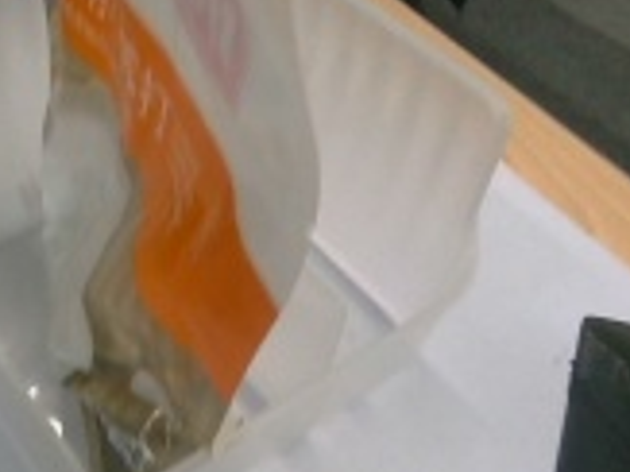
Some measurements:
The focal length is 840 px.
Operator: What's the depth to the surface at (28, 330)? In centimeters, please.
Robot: 27.0 cm
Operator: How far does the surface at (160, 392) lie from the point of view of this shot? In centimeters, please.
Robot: 19.9 cm
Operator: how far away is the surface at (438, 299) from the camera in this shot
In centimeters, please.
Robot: 24.5 cm
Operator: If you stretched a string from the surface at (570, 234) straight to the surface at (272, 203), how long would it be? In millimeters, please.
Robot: 236 mm
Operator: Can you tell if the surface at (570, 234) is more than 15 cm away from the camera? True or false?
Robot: True
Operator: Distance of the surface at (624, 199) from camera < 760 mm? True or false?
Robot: True
